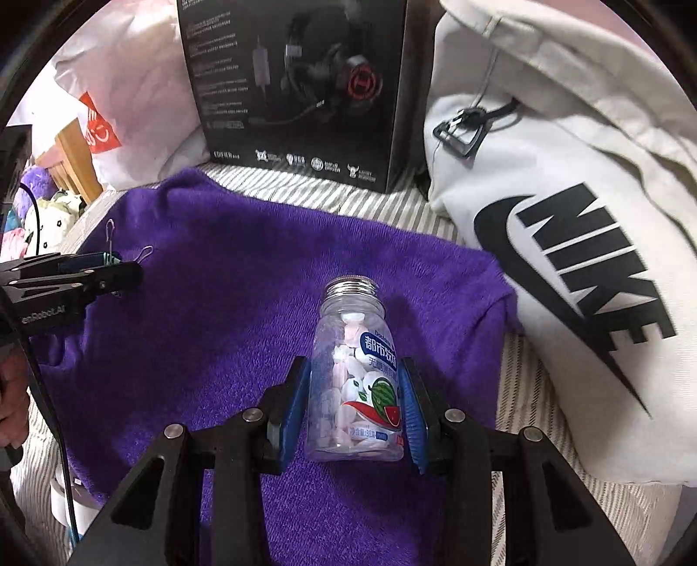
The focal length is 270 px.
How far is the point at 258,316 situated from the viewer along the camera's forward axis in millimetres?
151

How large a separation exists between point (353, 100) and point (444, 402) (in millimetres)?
197

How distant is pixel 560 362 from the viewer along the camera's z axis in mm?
108

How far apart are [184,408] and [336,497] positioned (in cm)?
9.4

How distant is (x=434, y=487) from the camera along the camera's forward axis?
10.2 centimetres

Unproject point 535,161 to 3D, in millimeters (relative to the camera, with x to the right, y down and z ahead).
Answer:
(93, -69, 101)

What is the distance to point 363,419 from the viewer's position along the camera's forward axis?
0.08 m

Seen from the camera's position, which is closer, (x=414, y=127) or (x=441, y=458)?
(x=441, y=458)

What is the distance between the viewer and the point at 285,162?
0.748 feet

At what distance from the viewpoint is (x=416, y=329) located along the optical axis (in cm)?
14.5

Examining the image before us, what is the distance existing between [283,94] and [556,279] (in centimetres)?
22.8

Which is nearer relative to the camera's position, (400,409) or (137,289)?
(400,409)

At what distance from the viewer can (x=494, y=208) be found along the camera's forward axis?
0.13m

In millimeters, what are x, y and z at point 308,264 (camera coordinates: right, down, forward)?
(-28, -20, 164)

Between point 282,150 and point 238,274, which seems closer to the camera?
point 238,274

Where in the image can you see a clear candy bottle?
(357, 374)

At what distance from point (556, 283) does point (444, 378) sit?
7.5 cm

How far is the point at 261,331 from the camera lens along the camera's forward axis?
0.478 ft
